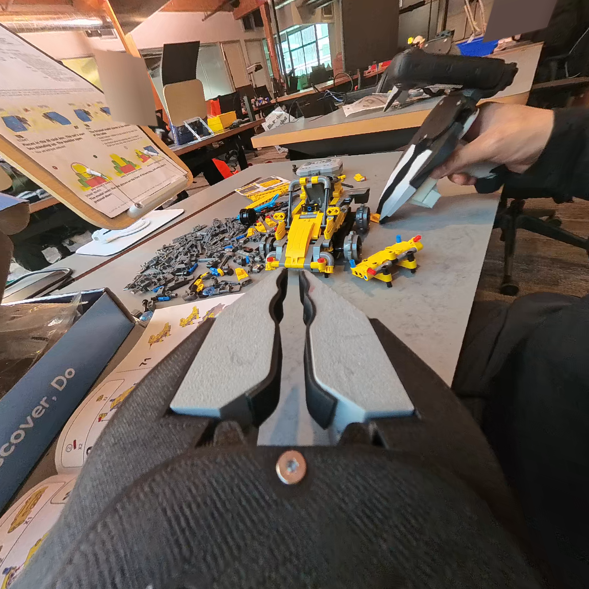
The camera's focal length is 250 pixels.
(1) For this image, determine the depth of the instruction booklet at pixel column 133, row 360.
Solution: 9.9 inches
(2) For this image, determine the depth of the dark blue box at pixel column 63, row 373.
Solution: 8.5 inches
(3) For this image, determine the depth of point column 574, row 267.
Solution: 42.7 inches
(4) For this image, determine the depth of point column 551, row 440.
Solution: 6.1 inches
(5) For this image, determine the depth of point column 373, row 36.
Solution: 44.1 inches
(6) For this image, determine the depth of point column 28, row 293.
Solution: 17.7 inches
